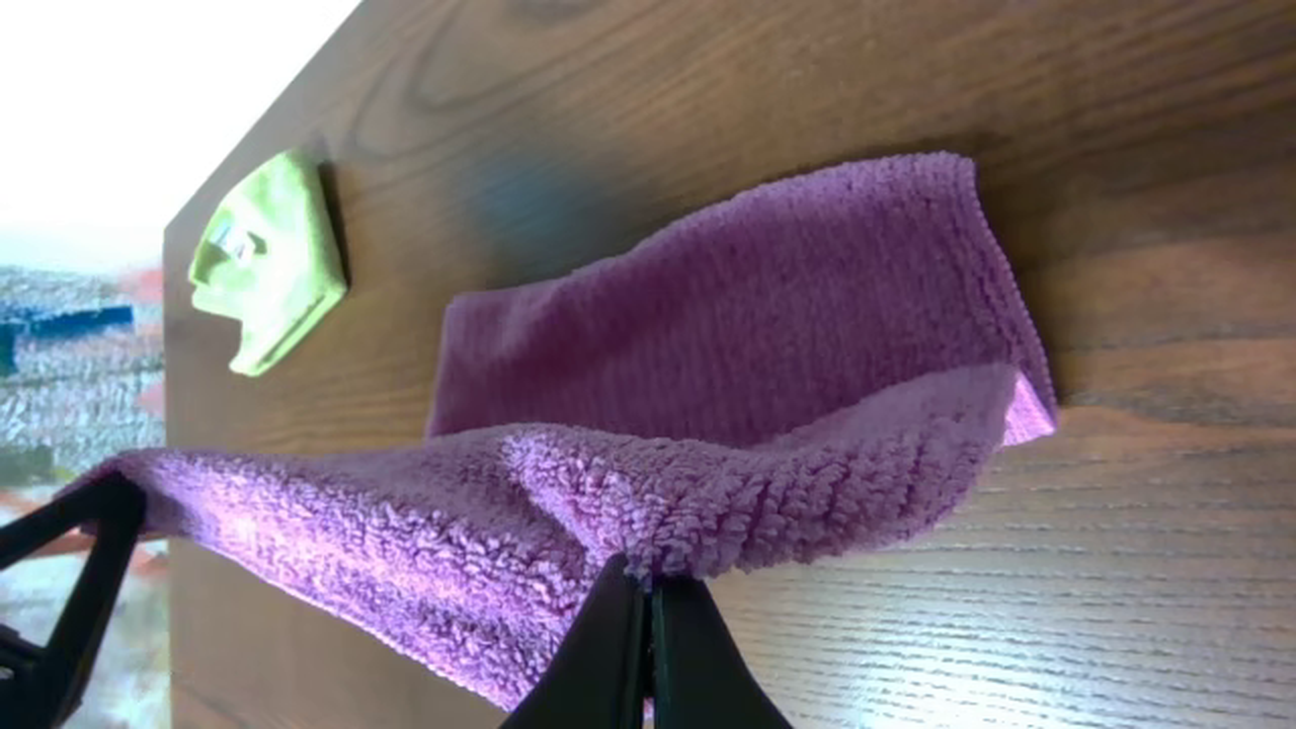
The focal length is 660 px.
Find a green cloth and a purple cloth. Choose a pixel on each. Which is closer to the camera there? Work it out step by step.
Green cloth: at (268, 280), depth ≈ 49.8 cm
Purple cloth: at (847, 377), depth ≈ 20.9 cm
Comparison: 20.9 < 49.8
Closer: purple cloth
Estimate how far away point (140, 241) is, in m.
0.95
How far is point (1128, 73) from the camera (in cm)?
16.9
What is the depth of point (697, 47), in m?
0.26
